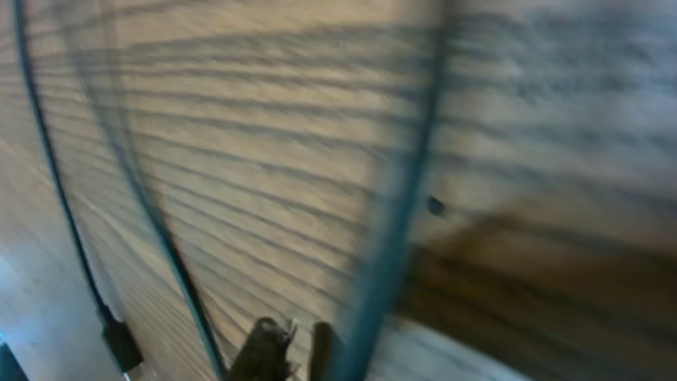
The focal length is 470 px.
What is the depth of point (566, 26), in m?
0.061
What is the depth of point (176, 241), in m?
0.165
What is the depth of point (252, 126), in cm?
11.4
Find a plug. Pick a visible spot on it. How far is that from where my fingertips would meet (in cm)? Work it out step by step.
Where the fingertips would meet: at (302, 345), depth ≈ 9.5 cm
Plug: at (118, 335), depth ≈ 23.6 cm
Ahead = object depth − fingertip depth = 23.6 − 9.5 = 14.1 cm
Right of the fingertips ≈ -9.4 cm
Down from the fingertips ≈ 4.8 cm
Total distance = √(ahead² + right² + down²) = √(14.1² + (-9.4)² + 4.8²) = 17.6 cm
